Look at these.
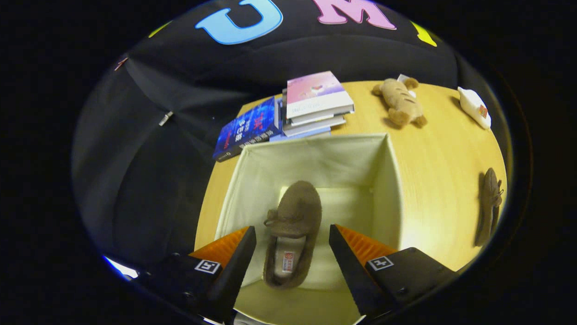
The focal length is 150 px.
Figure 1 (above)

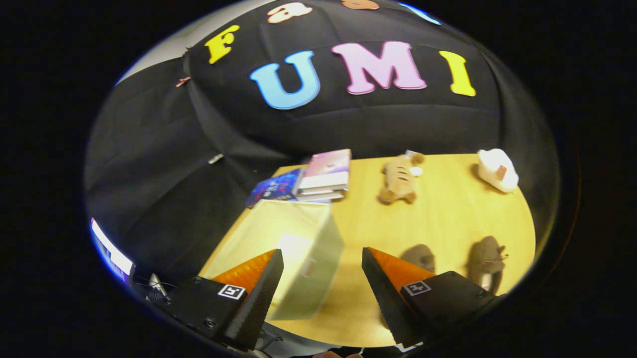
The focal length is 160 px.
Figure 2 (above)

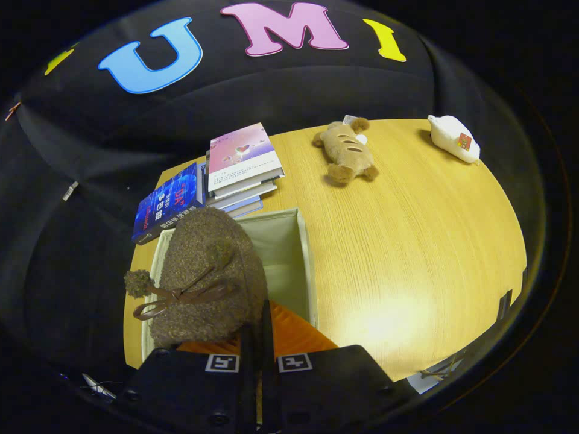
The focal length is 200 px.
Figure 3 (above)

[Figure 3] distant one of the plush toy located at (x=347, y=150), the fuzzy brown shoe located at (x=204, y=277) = The plush toy
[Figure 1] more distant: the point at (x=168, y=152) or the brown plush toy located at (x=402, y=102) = The point at (x=168, y=152)
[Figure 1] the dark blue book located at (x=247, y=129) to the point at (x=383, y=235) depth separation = 0.333 m
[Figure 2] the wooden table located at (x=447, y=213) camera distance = 0.362 m
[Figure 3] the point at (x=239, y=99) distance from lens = 0.530 m
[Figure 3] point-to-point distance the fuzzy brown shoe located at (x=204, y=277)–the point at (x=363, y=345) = 0.296 m
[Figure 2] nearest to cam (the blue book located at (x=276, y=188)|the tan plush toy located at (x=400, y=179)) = The tan plush toy
